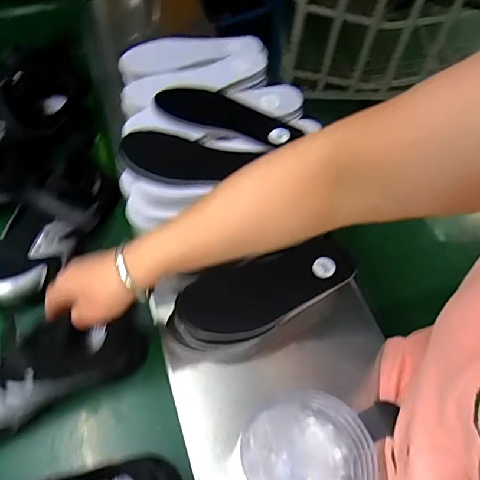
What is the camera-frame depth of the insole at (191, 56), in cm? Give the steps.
Edges: (118, 70), (260, 40)
Actual size across the view ≈ 22.8 cm
Size in the image = √((260 - 118)² + (70 - 40)²) = 145 px
Focal length ≈ 430 px
Distance = focal length · actual size / size in the image = 430 · 22.8 / 145 = 67.6 cm
